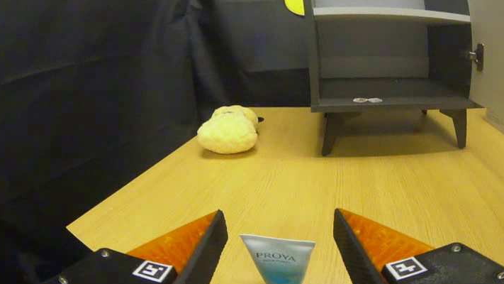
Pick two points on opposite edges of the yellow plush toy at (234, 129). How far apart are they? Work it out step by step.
Actual size ≈ 12.2 cm
Opposite edges: (202, 124), (256, 134)
Size in the image = sqrt((256 - 202)^2 + (134 - 124)^2) = 55 px
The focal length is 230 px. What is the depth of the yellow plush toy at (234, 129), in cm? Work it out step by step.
Distance from the camera = focal length * actual size / size in the image = 230 * 12.2 / 55 = 51.0 cm
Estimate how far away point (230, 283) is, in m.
0.18
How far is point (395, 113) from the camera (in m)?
0.66
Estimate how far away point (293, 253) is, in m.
0.13
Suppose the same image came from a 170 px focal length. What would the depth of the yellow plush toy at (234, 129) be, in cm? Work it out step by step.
Distance from the camera = focal length * actual size / size in the image = 170 * 12.2 / 55 = 37.7 cm
